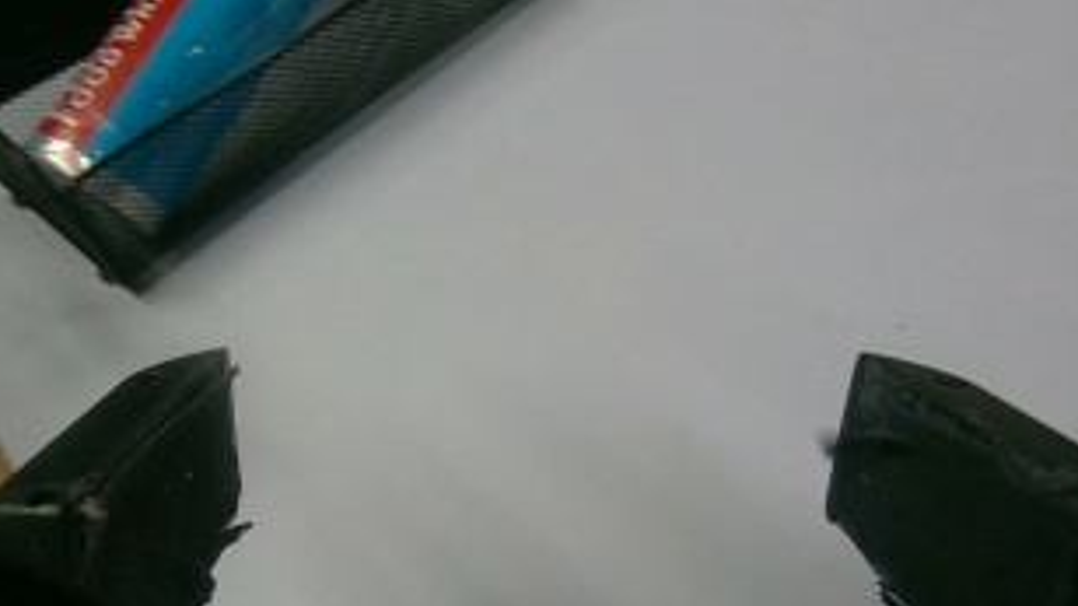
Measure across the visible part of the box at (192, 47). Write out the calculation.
Real span ≈ 4.9 cm
Edge pixels: (133, 0), (231, 78)
Span in pixels = √((231 - 133)² + (78 - 0)²) = 125 px
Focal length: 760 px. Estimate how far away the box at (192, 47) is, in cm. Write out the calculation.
Depth = focal length × real span / span in pixels = 760 × 4.9 / 125 = 29.8 cm
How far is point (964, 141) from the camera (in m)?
0.283
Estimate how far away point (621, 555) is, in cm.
21.0
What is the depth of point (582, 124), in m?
0.341
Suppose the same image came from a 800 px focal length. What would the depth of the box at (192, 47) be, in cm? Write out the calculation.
Depth = focal length × real span / span in pixels = 800 × 4.9 / 125 = 31.4 cm
